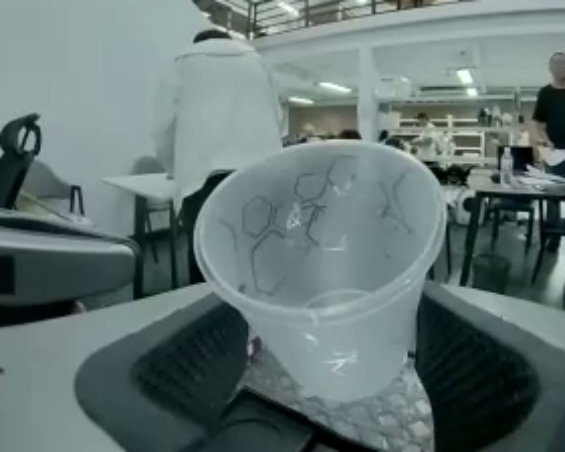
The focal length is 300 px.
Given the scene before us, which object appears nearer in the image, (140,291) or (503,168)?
(503,168)

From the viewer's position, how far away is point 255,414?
0.37 meters

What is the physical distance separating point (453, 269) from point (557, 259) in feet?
3.12

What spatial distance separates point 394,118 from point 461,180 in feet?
4.09

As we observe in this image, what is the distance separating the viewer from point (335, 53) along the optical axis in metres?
3.88

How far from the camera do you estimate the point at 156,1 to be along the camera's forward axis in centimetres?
214.7

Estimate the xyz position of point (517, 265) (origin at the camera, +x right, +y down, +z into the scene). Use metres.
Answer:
(1.760, 0.405, 1.998)

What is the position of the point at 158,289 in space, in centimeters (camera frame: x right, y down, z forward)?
(-79.5, 42.8, 200.7)

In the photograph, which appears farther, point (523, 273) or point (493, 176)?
point (523, 273)

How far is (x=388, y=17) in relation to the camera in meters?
3.12

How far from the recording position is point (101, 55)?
1.96 meters

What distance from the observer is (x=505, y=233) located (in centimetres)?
265.6

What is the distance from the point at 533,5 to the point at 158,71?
13.340ft

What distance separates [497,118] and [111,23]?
13.911ft

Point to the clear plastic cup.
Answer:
[321, 261]

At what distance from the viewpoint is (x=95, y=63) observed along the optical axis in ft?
6.37

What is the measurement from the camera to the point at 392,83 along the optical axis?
3518 millimetres

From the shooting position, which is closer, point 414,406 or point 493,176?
point 414,406
